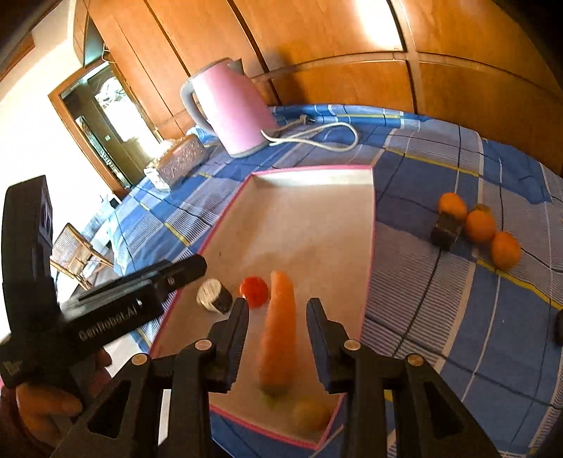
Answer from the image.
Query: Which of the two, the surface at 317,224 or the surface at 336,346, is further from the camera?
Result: surface at 317,224
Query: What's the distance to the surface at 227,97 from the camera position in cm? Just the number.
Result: 37.6
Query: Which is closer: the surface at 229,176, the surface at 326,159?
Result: surface at 326,159
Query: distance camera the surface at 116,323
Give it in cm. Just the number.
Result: 7.7
